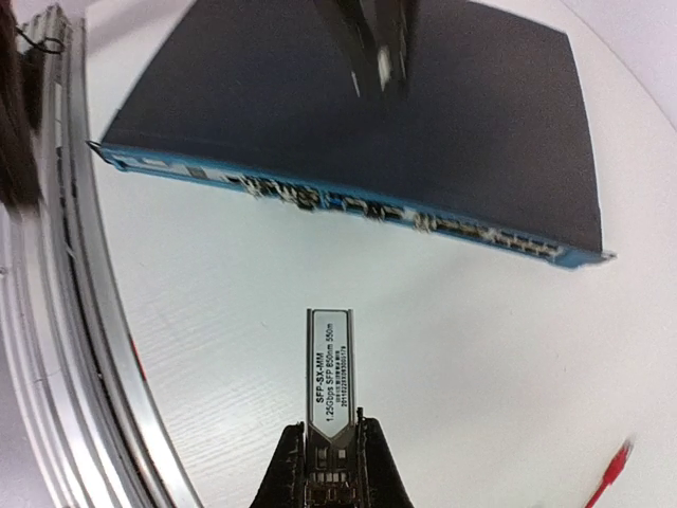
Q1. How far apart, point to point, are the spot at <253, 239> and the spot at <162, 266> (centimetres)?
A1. 8.2

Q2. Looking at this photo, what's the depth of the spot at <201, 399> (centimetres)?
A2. 25.1

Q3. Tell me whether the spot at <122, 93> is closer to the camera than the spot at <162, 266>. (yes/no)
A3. No

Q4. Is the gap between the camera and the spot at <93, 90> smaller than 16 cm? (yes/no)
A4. No

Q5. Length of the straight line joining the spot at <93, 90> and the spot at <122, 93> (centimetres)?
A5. 5.4

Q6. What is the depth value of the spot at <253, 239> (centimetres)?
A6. 28.8

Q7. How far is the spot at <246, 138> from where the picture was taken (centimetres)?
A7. 26.7

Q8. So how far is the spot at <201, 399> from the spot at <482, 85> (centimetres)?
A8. 35.6

